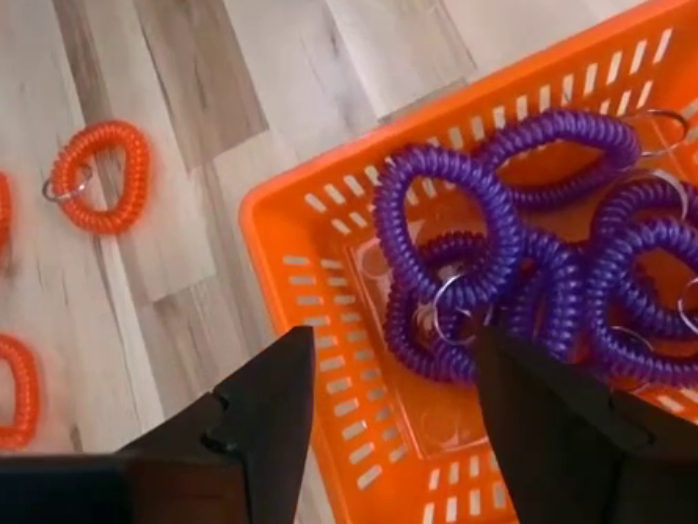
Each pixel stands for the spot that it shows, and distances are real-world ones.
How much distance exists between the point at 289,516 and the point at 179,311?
15.7 centimetres

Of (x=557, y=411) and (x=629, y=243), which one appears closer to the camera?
(x=557, y=411)

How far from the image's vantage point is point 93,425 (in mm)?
229

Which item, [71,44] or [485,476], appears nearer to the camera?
[485,476]

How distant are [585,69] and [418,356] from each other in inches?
4.15

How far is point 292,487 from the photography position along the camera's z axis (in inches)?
3.27

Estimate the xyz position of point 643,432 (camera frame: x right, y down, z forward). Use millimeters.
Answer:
(36, 21, 61)

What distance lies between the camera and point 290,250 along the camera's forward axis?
0.167 m

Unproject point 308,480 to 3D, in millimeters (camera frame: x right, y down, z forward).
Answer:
(-16, 86, 199)

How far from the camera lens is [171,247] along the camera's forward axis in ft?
0.751

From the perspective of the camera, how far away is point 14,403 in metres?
0.240

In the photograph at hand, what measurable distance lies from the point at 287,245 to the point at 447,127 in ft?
0.203

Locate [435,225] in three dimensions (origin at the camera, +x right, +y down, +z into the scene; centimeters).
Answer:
(3.3, -1.4, 19.5)

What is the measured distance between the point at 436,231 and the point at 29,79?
23.0 cm

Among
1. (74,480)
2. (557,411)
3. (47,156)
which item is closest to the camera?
(74,480)

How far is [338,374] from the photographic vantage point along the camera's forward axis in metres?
0.162

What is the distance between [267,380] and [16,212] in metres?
0.241

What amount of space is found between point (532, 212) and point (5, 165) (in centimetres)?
25.9

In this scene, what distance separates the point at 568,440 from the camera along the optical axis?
68 millimetres

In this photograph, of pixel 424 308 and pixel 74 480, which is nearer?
pixel 74 480

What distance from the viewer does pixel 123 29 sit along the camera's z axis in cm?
25.3

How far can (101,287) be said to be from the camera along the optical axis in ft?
0.776

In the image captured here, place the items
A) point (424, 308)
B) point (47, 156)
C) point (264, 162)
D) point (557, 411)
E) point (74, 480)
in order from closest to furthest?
1. point (74, 480)
2. point (557, 411)
3. point (424, 308)
4. point (264, 162)
5. point (47, 156)
